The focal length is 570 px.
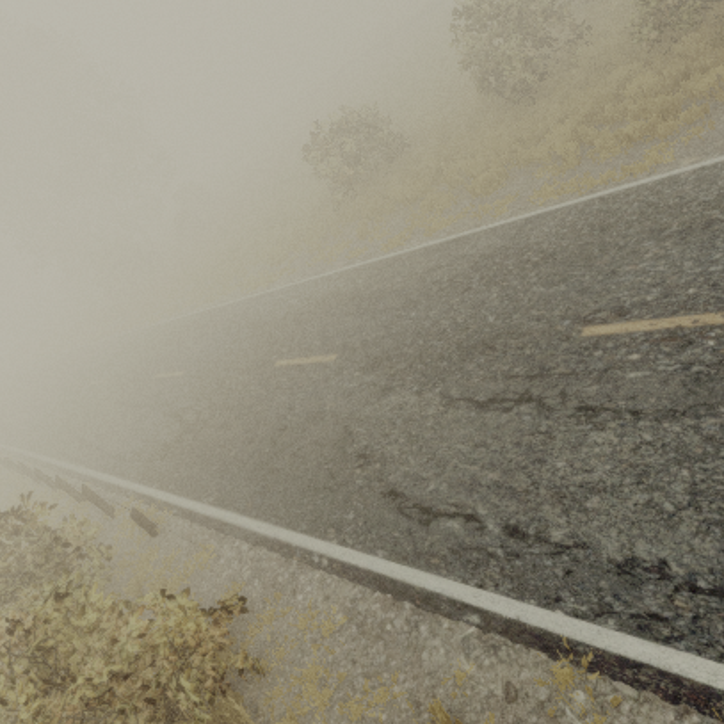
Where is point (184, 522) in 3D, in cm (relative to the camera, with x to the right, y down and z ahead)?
(-350, 307, 1118)

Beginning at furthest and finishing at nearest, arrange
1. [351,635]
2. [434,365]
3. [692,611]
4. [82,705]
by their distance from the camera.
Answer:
[434,365], [351,635], [82,705], [692,611]

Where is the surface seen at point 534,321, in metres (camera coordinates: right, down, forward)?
(2.49, -0.64, 8.53)

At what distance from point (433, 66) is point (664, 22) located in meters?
18.1

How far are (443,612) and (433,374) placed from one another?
12.1 feet

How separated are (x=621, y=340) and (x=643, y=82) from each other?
7141mm

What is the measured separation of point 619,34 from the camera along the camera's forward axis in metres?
15.5

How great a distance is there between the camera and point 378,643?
6.72 metres

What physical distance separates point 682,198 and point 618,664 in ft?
21.4

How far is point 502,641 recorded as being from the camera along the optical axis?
5851mm

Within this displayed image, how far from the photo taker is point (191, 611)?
675 cm

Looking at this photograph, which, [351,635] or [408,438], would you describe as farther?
[408,438]

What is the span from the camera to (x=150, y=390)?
17.9 m

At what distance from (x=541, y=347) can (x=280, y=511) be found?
4.72 meters

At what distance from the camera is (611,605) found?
535cm

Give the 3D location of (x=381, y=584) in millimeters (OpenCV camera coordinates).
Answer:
(202, 2618, 7133)

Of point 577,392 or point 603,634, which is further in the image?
point 577,392

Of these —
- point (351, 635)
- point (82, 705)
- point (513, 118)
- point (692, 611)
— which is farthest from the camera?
point (513, 118)

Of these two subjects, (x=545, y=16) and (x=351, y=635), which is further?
(x=545, y=16)

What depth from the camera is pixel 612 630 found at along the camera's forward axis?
206 inches

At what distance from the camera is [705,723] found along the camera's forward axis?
4578 mm
